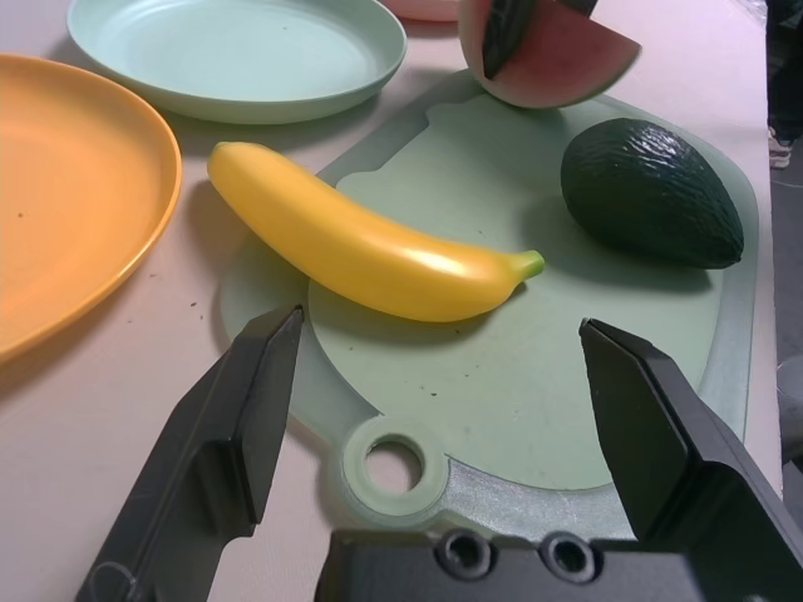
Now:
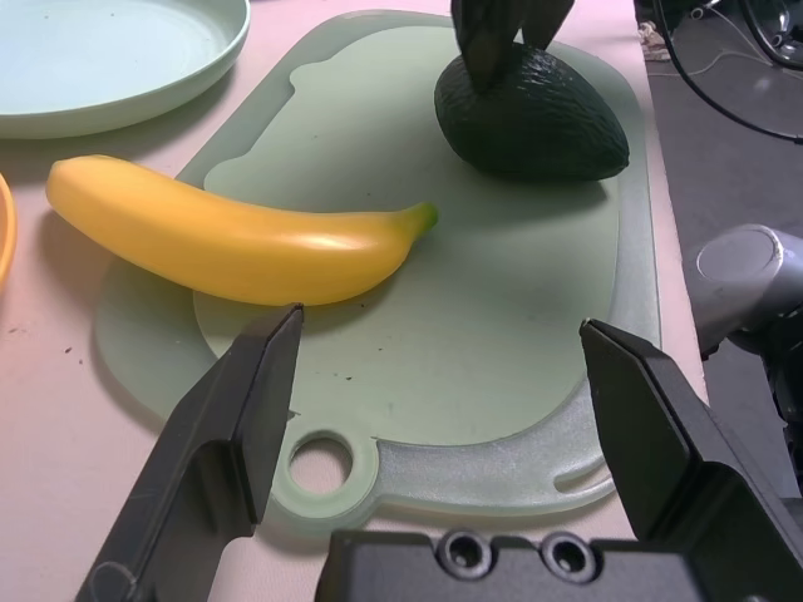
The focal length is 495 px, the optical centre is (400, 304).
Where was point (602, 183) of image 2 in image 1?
[709, 273]
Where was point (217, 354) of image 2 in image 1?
[321, 345]
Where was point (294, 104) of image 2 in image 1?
[426, 136]
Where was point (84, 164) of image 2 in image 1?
[242, 148]
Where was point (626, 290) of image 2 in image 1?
[716, 381]
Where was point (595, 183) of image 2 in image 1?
[701, 272]
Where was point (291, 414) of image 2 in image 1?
[375, 413]
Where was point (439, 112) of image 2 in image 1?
[564, 172]
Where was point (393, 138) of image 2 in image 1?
[512, 186]
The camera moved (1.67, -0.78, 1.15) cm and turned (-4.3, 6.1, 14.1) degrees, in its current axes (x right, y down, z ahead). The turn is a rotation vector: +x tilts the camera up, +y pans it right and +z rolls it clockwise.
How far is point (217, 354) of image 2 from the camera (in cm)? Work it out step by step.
Match in image 1: (321, 345)
Lens distortion: small
Corrected for the turn = (321, 345) rotated by (4.3, -6.1, -14.1) degrees = (275, 333)
Parallax in x = 275 − 217 = 58 px
Pixels from centre = 275 − 400 = -125 px
Depth = (focal length × move right − pixels from centre × move ahead) ÷ parallax = (495 × 1.67 − (-125) × 1.15) ÷ 58 = (826.65 − (-143.75)) ÷ 58 = 970.4 ÷ 58 = 16.7 cm
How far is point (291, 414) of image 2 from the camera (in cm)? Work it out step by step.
Match in image 1: (375, 413)
Lens distortion: small
Corrected for the turn = (375, 413) rotated by (4.3, -6.1, -14.1) degrees = (346, 385)
Parallax in x = 346 − 291 = 55 px
Pixels from centre = 346 − 400 = -54 px
Depth = (focal length × move right − pixels from centre × move ahead) ÷ parallax = (495 × 1.67 − (-54) × 1.15) ÷ 55 = (826.65 − (-62.1)) ÷ 55 = 888.75 ÷ 55 = 16.2 cm
